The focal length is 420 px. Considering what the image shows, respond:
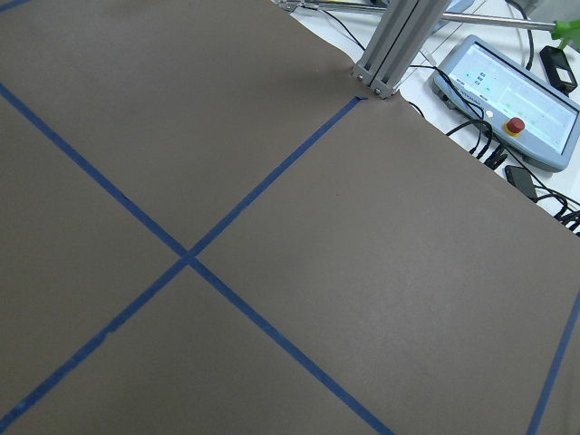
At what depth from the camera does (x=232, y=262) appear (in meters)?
0.44

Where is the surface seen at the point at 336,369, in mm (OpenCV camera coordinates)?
(46, 153, 419)

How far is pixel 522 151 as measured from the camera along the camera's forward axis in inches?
30.29

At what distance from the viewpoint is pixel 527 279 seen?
1.755 feet

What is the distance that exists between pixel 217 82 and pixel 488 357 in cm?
47.1

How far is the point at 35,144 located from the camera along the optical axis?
0.45m

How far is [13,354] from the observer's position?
1.163 ft

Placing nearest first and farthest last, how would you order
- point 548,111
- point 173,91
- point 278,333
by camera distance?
1. point 278,333
2. point 173,91
3. point 548,111

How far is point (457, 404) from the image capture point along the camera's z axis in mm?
434

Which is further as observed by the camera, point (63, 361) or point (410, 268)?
point (410, 268)

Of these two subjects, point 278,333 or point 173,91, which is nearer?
point 278,333

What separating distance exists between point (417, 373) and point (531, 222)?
0.965 ft

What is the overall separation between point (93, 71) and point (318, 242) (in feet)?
1.13

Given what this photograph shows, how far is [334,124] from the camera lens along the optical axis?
22.60 inches

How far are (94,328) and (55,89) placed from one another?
0.29 m

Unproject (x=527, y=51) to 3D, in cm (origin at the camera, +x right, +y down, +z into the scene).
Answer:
(55.5, -38.6, 97.8)

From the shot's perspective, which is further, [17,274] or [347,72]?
[347,72]

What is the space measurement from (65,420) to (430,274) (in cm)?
39.9

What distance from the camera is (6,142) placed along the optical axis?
17.37 inches

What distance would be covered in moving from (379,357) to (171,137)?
341mm

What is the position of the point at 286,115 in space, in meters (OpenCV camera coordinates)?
(-0.006, -0.134, 0.559)

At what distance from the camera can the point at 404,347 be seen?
44.9 centimetres

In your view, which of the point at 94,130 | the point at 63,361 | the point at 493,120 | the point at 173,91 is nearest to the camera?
the point at 63,361
